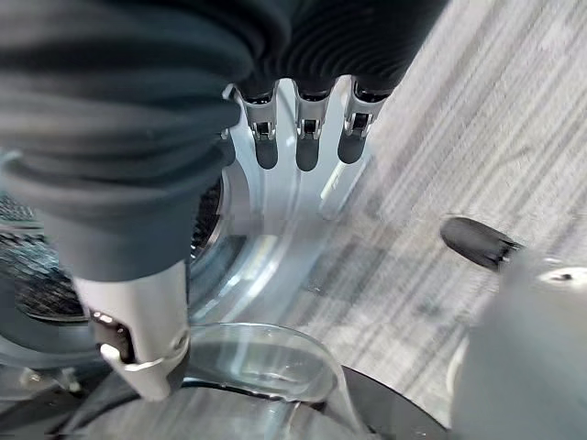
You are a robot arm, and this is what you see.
Can you tell how much farther the camera is from point (x=193, y=335) than from point (x=143, y=379)? Measure in cm.
=> 17.1
What distance separates point (x=365, y=324) from point (x=401, y=163)? Measure in cm.
=> 33.7
What's the z-distance of point (x=365, y=122) from the camera? Measure in cm.
=> 14.9
What distance is point (x=401, y=163) from the camera at? Measure in cm.
=> 58.0
please estimate depth for point (x=456, y=97)
Measure in cm.
=> 53.9
